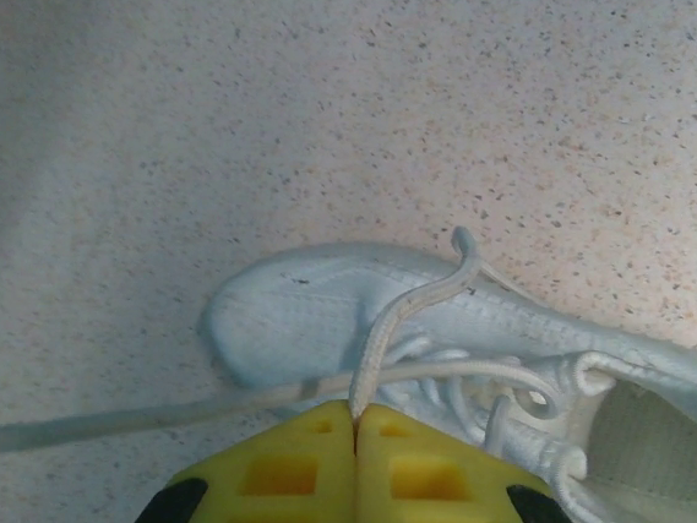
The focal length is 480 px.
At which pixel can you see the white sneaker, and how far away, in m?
(325, 300), 0.223 m

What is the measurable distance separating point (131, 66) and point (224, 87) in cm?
8.4

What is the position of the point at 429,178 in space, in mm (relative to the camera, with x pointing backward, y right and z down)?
(-254, 43, -44)

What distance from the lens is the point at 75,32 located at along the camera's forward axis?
365 mm

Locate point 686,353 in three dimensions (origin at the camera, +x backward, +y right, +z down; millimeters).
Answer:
(-176, 126, 34)

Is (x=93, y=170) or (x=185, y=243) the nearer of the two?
(x=185, y=243)

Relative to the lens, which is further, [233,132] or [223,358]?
[233,132]

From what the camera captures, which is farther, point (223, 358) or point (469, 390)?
point (223, 358)

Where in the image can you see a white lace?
(388, 326)

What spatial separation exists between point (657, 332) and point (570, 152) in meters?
0.09

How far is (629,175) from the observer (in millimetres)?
225

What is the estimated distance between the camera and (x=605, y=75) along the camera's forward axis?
0.789ft

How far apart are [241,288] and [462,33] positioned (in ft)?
0.62

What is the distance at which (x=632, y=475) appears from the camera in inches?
7.40

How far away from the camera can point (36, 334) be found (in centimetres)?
30.2

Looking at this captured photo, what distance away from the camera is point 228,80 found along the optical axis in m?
0.31

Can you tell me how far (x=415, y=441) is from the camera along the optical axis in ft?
0.25

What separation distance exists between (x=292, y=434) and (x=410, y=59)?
24.9 cm

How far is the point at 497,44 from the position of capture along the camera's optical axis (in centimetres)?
26.2
